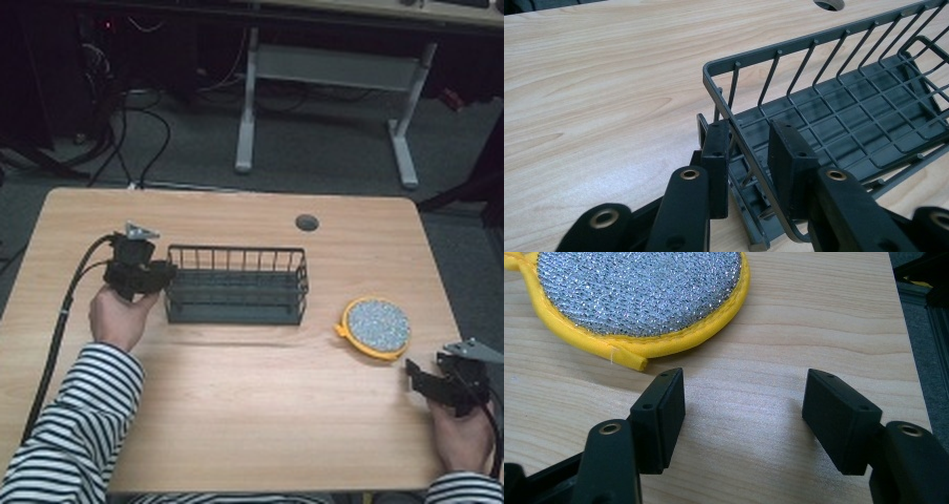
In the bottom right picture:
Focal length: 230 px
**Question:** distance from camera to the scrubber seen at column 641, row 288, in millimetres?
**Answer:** Estimated at 111 millimetres.

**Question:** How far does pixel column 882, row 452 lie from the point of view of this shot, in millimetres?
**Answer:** Estimated at 64 millimetres.

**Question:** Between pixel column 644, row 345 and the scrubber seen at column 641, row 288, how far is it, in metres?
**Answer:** Close to 0.030 metres.

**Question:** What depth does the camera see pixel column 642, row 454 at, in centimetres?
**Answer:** Around 6.9 centimetres.

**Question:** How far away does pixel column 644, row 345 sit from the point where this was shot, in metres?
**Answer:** Estimated at 0.104 metres.

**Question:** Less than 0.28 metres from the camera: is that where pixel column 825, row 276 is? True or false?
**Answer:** true

